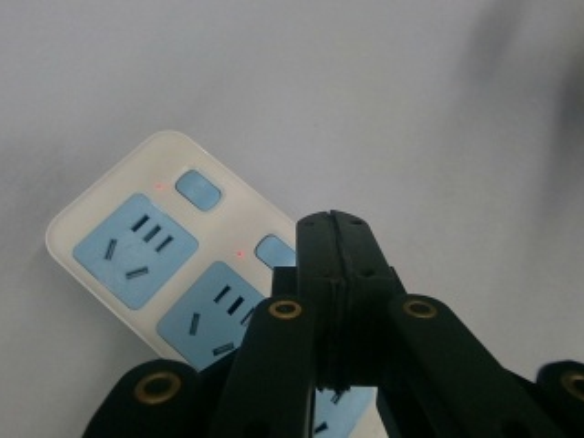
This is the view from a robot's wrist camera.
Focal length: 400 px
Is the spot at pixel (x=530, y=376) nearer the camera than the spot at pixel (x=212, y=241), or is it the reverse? spot at pixel (x=212, y=241)
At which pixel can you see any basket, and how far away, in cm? Can't see any basket.
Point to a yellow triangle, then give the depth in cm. Not found.
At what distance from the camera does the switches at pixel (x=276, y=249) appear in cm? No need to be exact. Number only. 16
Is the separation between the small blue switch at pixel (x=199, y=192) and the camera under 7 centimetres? No.
